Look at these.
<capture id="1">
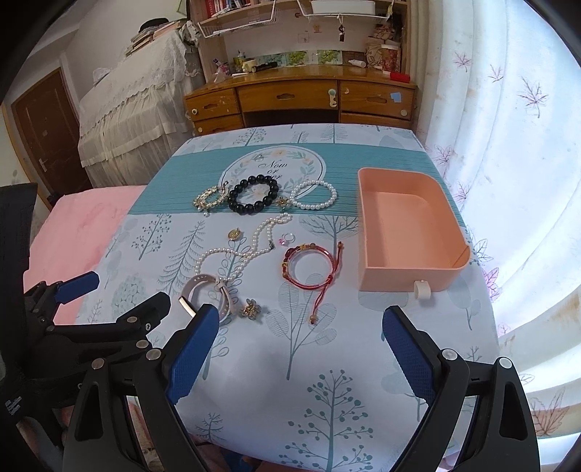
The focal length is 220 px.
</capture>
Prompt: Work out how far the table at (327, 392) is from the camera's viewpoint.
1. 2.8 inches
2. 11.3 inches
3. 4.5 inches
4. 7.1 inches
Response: 4. 7.1 inches

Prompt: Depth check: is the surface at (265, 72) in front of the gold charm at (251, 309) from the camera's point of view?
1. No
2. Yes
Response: 1. No

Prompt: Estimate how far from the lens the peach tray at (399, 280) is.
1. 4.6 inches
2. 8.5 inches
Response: 2. 8.5 inches

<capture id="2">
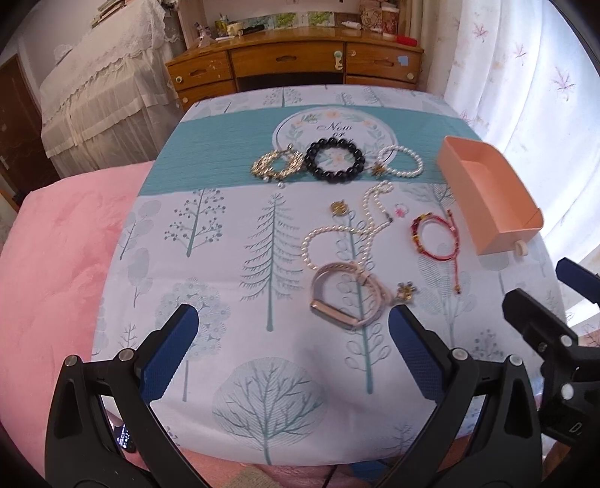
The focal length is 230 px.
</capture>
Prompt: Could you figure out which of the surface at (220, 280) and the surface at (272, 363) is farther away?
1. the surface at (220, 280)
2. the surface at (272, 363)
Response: 1. the surface at (220, 280)

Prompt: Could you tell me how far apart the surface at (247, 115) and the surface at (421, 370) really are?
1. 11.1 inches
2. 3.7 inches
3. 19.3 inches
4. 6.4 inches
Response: 3. 19.3 inches

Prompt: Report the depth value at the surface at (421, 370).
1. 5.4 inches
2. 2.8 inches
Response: 2. 2.8 inches

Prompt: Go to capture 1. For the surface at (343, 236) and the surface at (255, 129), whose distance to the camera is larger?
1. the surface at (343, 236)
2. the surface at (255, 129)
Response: 2. the surface at (255, 129)

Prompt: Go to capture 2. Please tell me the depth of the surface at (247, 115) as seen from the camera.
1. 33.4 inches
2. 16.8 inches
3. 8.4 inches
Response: 2. 16.8 inches

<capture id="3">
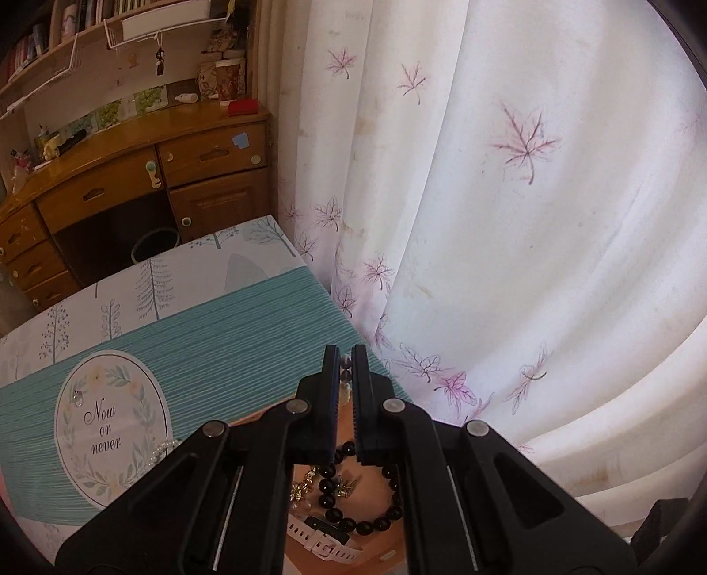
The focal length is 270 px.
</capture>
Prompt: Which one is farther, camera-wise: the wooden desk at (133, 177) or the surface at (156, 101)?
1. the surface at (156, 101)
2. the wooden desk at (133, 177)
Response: 1. the surface at (156, 101)

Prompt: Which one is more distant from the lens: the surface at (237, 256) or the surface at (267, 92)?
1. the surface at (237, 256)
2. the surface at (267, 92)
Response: 2. the surface at (267, 92)

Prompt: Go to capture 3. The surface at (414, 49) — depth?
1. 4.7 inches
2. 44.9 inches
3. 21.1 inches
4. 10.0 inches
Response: 4. 10.0 inches

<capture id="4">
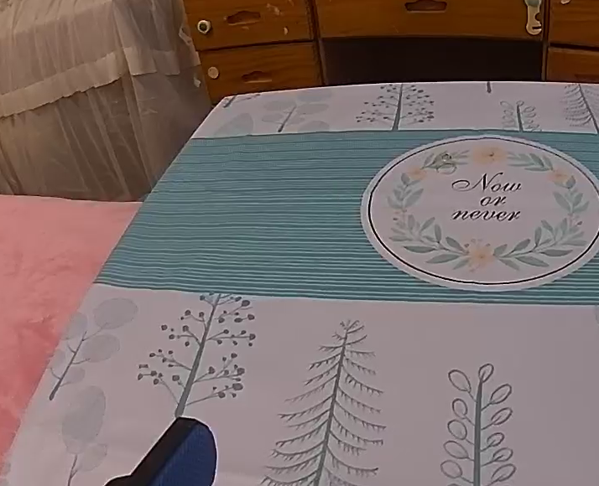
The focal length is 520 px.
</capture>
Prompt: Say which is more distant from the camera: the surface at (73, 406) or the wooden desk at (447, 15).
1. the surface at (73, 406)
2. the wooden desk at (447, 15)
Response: 2. the wooden desk at (447, 15)

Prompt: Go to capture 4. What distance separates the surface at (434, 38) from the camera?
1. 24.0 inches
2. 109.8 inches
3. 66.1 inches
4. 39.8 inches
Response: 4. 39.8 inches

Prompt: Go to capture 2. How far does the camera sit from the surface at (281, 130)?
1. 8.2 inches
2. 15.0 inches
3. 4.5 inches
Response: 2. 15.0 inches

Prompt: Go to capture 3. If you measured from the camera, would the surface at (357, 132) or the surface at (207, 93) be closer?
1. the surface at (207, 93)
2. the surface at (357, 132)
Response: 2. the surface at (357, 132)

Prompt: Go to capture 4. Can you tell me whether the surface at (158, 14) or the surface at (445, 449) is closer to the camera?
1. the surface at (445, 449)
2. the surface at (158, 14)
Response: 1. the surface at (445, 449)

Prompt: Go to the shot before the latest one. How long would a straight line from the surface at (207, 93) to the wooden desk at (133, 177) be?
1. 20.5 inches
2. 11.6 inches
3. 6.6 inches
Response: 1. 20.5 inches

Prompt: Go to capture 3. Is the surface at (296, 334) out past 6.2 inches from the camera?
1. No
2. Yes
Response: 2. Yes

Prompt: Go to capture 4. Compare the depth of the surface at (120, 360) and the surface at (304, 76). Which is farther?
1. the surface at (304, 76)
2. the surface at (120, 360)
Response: 1. the surface at (304, 76)

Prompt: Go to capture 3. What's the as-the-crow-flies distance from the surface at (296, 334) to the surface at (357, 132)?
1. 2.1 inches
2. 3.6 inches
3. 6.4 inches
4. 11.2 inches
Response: 4. 11.2 inches

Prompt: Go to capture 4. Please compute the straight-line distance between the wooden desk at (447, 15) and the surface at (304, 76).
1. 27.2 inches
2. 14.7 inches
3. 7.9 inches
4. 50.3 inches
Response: 2. 14.7 inches

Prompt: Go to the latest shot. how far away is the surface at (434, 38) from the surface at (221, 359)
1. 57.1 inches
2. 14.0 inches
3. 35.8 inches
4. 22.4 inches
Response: 3. 35.8 inches

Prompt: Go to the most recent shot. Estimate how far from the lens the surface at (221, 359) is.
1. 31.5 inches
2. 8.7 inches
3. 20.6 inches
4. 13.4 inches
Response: 4. 13.4 inches

